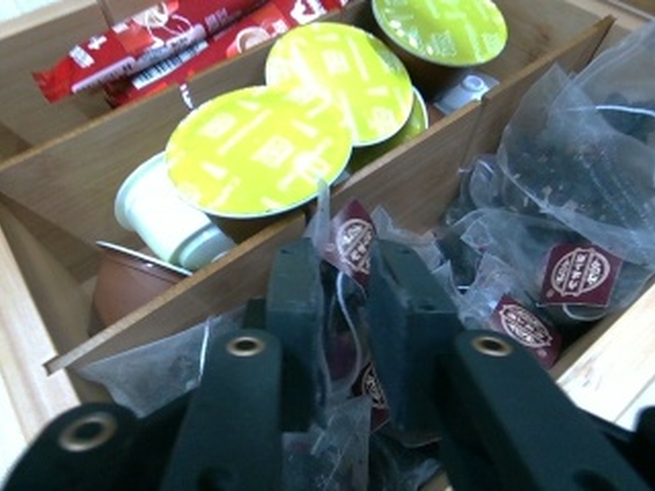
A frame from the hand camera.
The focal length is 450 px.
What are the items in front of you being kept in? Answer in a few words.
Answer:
A wooden box with compartments
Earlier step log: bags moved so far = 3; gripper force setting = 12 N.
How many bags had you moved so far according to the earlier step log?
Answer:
I had moved 3 bags so far.
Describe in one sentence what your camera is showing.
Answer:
My dark gripper is reaching into a divided wooden box that holds mesh bags with maroon tags, capsules with yellow-green lids, and red packets.
Checking: how far is the tea bags located at (576, 193) from my camera right now?
Answer:
Its depth is about 132 millimeters.
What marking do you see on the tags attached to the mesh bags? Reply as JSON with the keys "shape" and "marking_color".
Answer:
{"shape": "round emblem", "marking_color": "white"}
